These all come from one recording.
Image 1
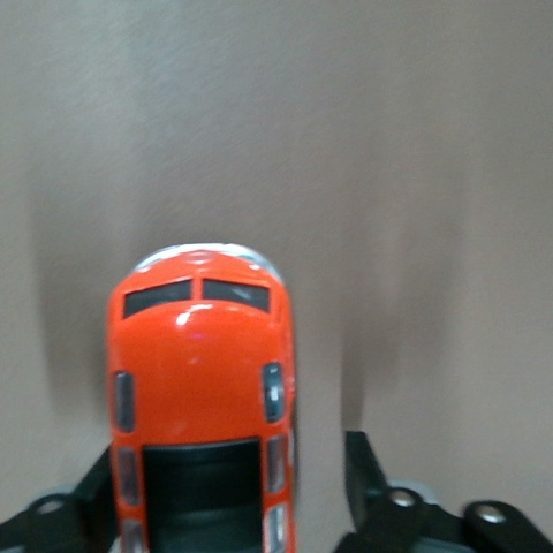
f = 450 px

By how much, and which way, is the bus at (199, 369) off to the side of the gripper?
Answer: 0.007m to the left.
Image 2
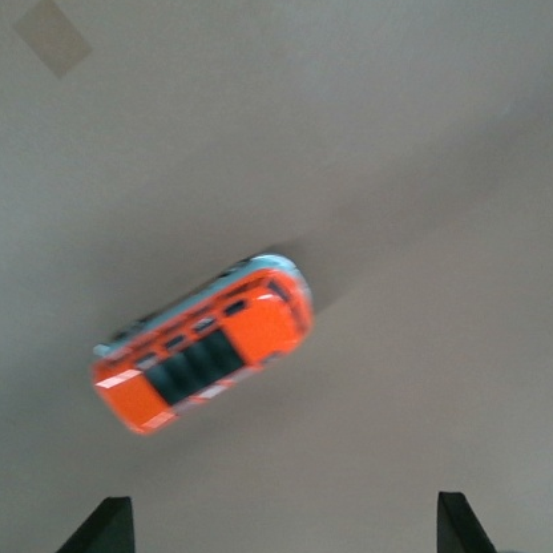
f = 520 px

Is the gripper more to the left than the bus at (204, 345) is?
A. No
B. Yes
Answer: A
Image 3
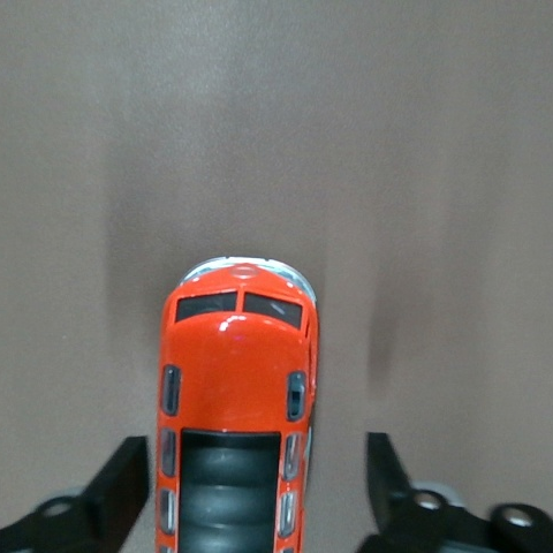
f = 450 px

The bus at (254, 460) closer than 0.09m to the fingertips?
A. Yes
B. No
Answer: A
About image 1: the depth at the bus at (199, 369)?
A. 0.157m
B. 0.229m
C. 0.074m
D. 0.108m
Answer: D
